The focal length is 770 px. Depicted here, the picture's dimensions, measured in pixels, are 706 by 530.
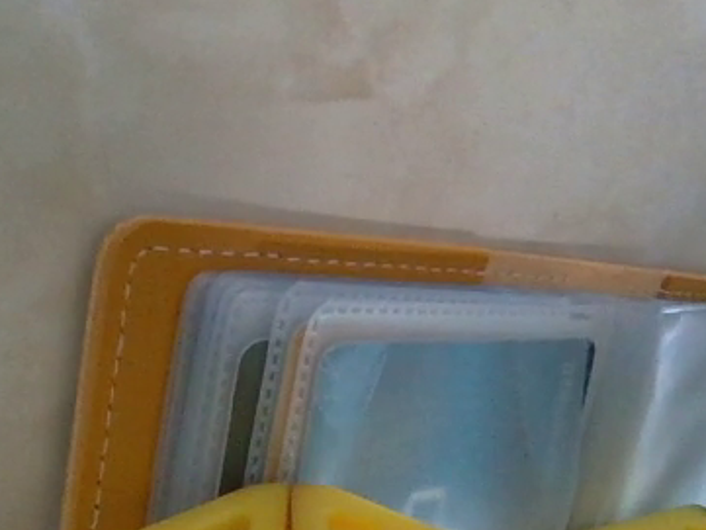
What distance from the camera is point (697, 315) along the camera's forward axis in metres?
0.142

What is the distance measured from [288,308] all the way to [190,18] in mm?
34

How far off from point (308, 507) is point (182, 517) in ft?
0.043

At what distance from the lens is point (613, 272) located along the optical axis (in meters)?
0.132

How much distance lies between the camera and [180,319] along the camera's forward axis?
0.084 meters

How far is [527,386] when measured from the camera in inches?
4.58

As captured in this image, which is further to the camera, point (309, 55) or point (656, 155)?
point (656, 155)

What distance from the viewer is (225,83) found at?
0.086 m

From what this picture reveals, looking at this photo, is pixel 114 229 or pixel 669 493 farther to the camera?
pixel 669 493

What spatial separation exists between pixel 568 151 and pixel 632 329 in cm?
3.1

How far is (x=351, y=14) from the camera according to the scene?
0.306 ft

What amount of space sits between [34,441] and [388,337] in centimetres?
4.4

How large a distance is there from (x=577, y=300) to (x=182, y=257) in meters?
0.066

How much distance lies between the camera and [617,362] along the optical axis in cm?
13.0

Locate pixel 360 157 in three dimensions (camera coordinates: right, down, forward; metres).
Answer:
(0.001, -0.014, 0.100)

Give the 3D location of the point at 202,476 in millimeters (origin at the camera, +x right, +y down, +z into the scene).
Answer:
(-17, 24, 87)

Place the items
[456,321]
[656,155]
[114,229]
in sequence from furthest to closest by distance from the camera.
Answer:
[656,155] > [456,321] > [114,229]

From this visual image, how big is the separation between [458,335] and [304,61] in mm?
41

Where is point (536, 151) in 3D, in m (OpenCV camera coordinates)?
(0.028, -0.017, 0.119)

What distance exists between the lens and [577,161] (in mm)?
125

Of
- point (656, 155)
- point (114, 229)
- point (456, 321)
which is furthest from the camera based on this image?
point (656, 155)

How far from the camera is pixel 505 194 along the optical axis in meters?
0.118
